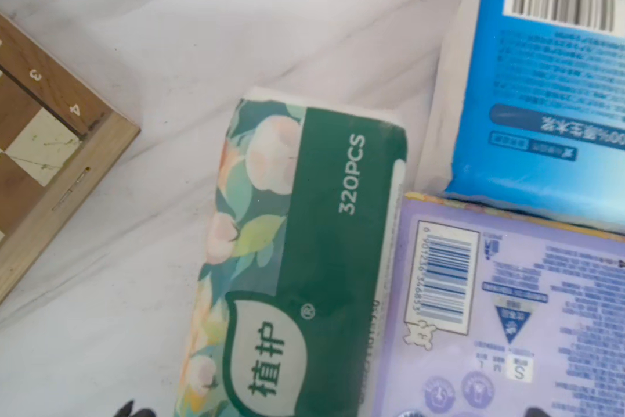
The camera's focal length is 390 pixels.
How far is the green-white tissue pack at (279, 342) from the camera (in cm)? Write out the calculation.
Actual span ≈ 5.3 cm
Endpoints: (191, 326), (375, 360)
Span in the image = √((375 - 191)² + (360 - 326)²) = 187 px
Distance from the camera = focal length · actual span / span in the image = 390 · 5.3 / 187 = 11.1 cm
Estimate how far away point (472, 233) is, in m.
0.149
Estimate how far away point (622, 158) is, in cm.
14.1
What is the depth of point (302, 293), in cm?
11.1
